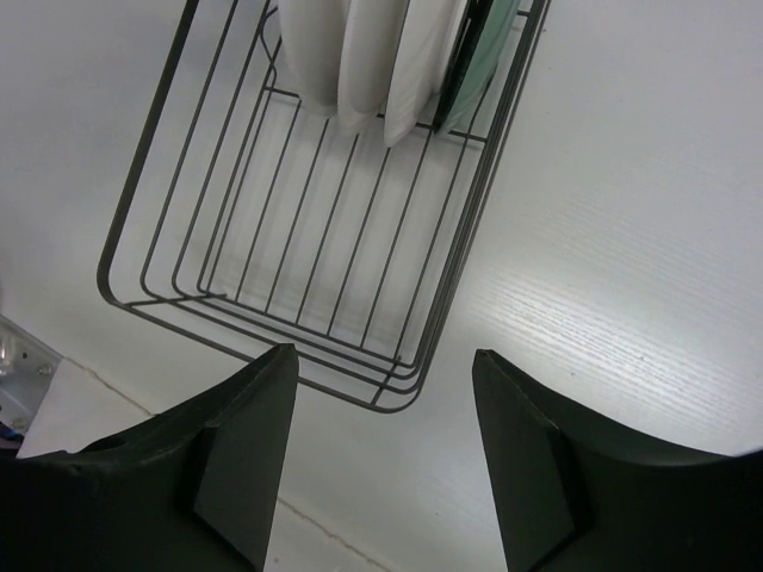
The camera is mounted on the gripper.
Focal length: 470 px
Please say if the dish rack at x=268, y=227 is on the left or right of the tool.

left

How far is the white plate at x=374, y=20 from the end of the gripper fingers? Round it.

~19 cm

how far ahead of the gripper tips is the dish rack along its axis
Round it.

~24 cm

